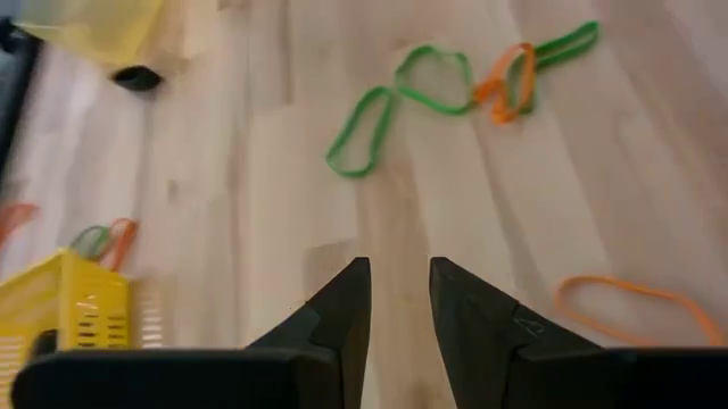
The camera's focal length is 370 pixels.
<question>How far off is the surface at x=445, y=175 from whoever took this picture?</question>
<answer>About 23.6 centimetres.</answer>
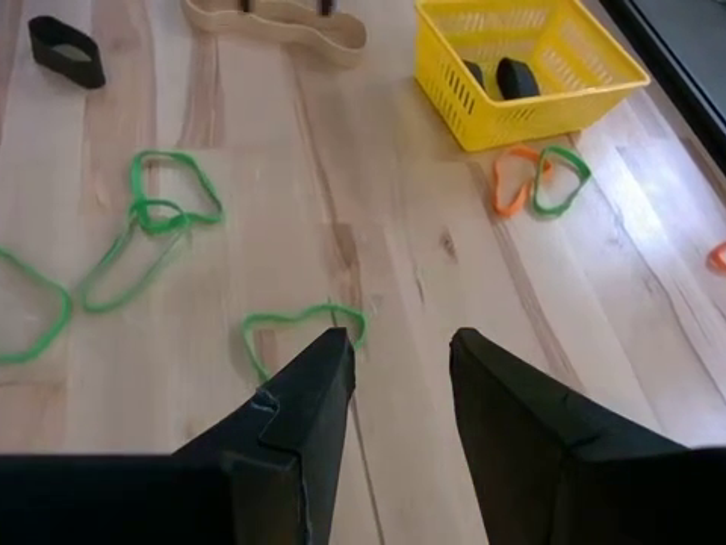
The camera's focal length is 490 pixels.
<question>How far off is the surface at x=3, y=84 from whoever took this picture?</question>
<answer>About 30.7 centimetres.</answer>
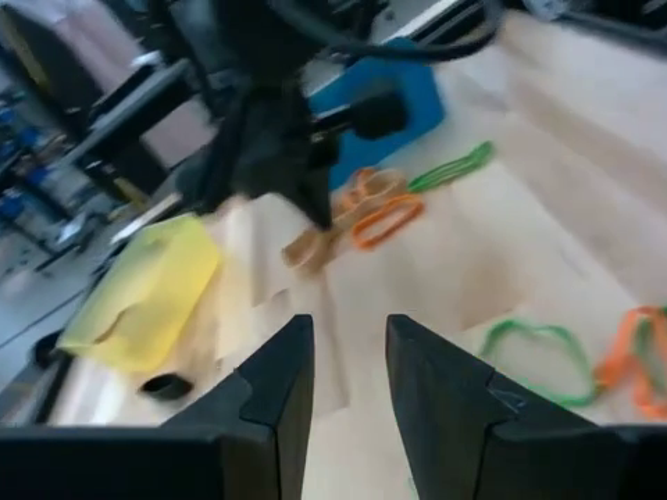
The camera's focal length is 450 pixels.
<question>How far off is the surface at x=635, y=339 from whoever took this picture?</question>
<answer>About 23.2 centimetres.</answer>
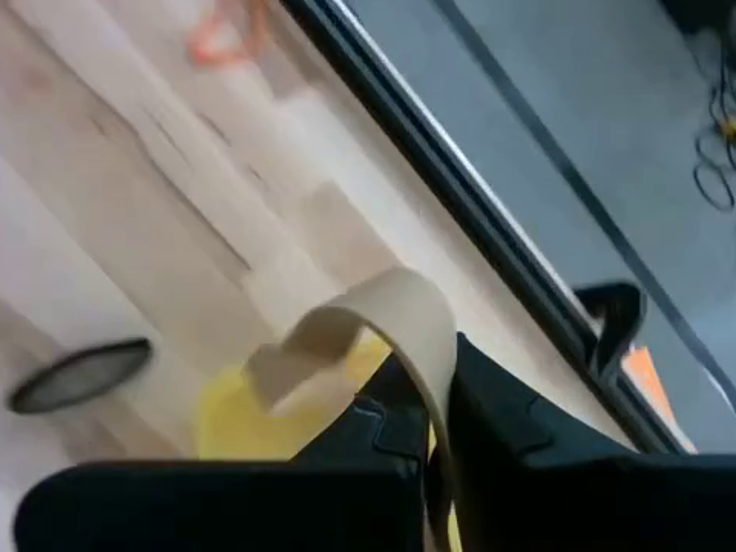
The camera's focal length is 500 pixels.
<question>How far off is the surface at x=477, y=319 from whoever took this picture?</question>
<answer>About 32.6 centimetres.</answer>
